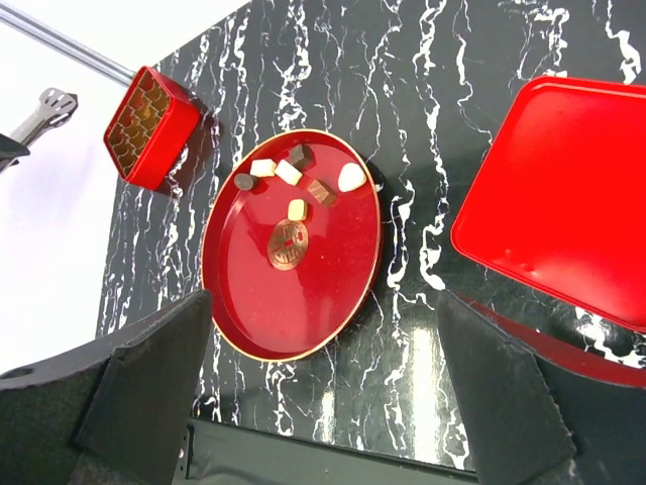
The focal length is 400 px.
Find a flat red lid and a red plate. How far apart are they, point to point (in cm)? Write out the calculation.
Flat red lid: at (565, 192), depth ≈ 34.8 cm
Red plate: at (304, 298), depth ≈ 49.5 cm
Gap across the image ≈ 26.6 cm
Depth gap = 49.5 - 34.8 = 14.7 cm
Total distance = sqrt(gap across the image^2 + depth gap^2) = sqrt(26.6^2 + 14.7^2) = 30.4 cm
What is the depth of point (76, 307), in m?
0.82
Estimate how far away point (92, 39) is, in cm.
84.9
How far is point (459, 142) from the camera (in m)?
0.42
